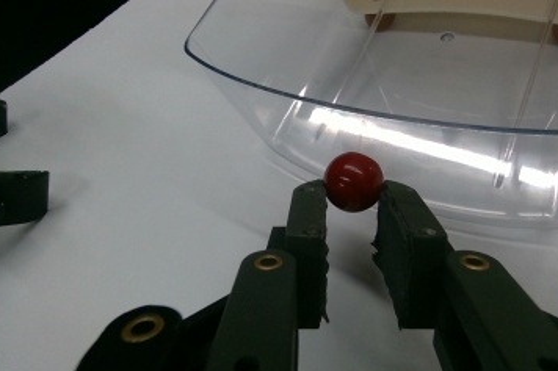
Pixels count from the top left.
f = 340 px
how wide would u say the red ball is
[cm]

1.6 cm.

